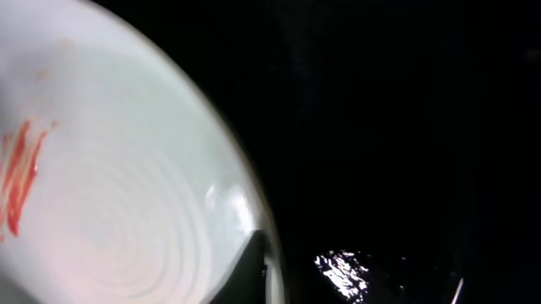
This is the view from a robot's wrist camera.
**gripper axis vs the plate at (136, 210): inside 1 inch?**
no

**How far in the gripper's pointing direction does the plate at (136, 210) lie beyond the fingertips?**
1.0 inches or so.

